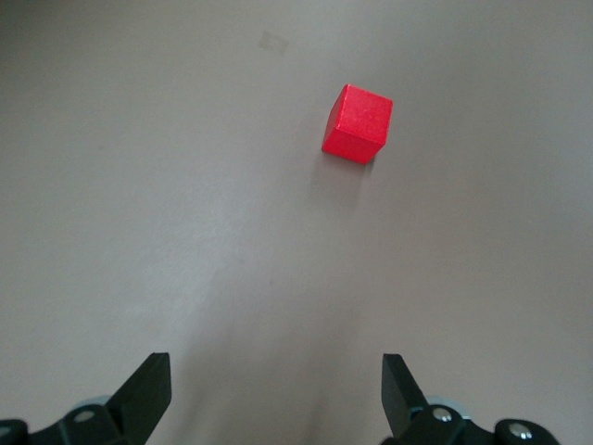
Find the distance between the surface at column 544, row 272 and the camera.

38.0 centimetres

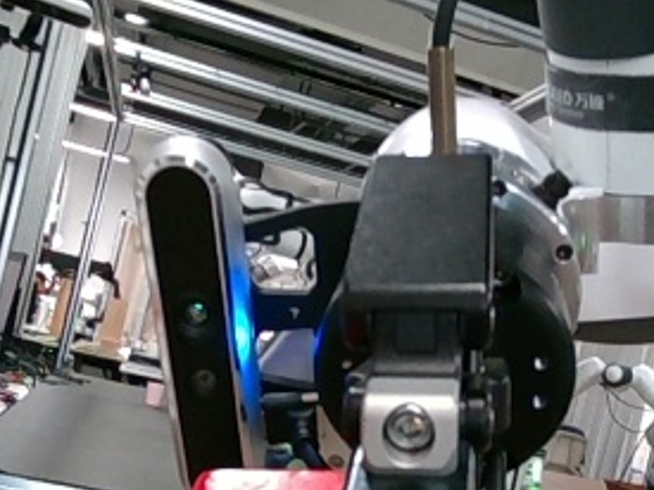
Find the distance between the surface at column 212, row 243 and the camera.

22.4 centimetres

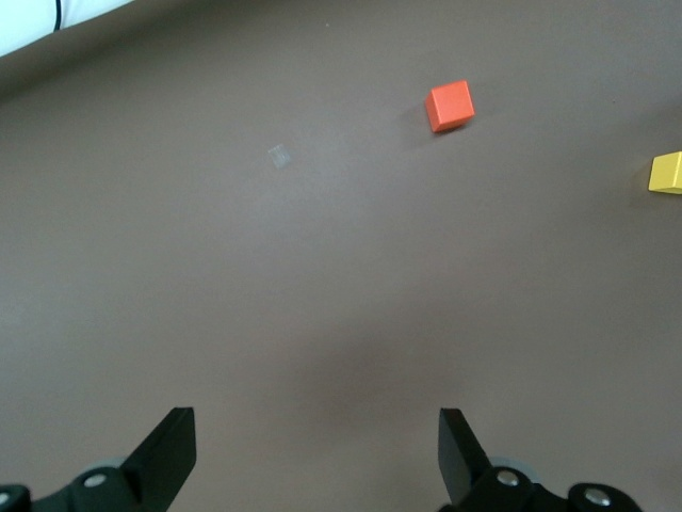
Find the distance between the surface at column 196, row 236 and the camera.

60.7 centimetres

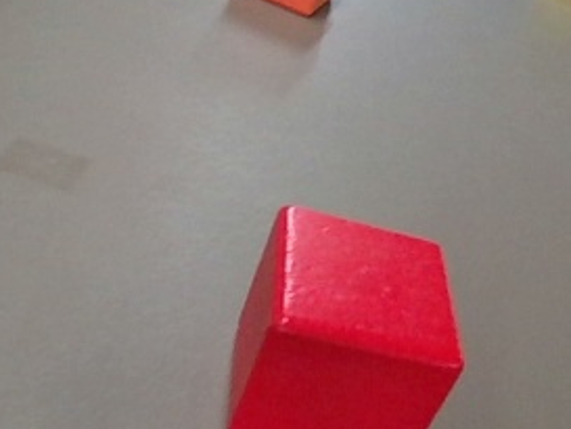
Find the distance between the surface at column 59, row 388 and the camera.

21.5 centimetres

